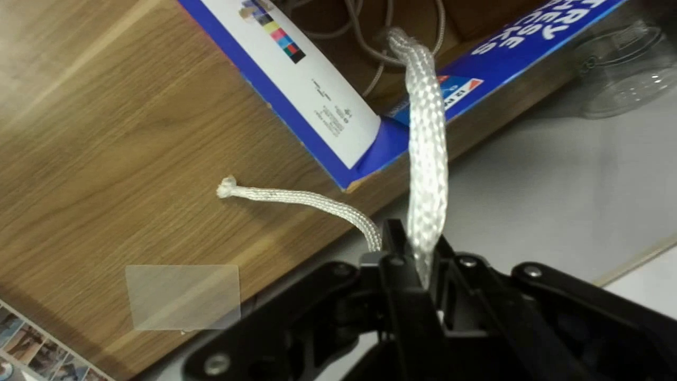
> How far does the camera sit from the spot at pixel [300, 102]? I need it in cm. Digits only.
20.5
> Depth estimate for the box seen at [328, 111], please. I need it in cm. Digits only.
21.5
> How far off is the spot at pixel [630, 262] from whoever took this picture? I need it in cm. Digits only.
24.1
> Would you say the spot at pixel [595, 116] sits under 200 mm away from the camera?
No.
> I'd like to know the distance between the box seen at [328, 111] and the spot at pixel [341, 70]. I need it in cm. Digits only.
21.4
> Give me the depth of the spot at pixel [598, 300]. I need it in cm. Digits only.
10.5
